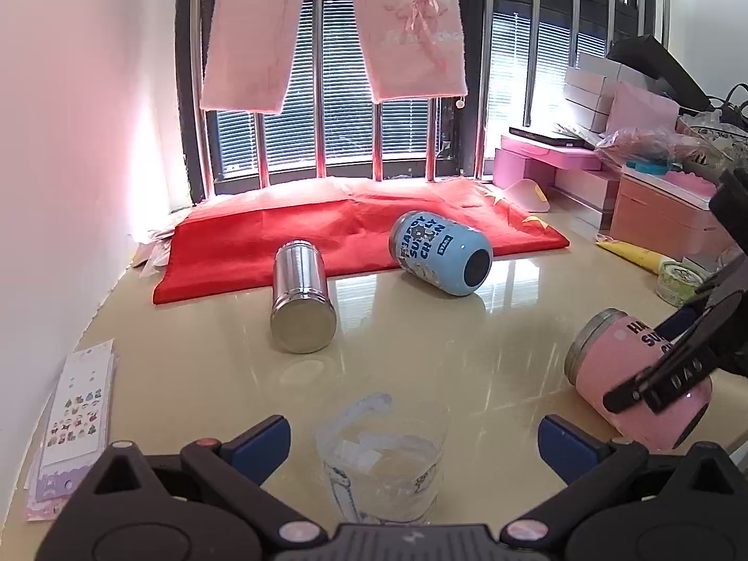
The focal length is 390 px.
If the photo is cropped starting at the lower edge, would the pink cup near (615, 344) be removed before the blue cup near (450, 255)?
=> yes
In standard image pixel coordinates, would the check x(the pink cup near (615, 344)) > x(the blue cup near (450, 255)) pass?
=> yes
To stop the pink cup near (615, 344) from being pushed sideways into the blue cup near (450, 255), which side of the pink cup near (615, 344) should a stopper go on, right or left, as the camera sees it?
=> left
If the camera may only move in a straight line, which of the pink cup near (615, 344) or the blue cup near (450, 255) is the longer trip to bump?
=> the blue cup
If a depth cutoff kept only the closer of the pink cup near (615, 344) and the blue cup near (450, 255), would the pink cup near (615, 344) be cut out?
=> no
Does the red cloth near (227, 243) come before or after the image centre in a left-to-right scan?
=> before
